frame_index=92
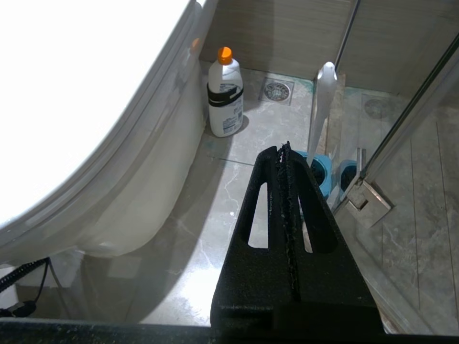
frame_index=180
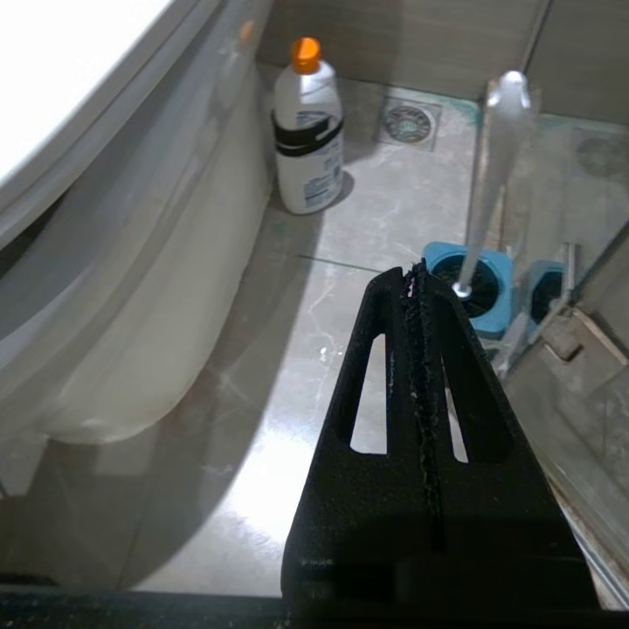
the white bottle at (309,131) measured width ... 9 cm.
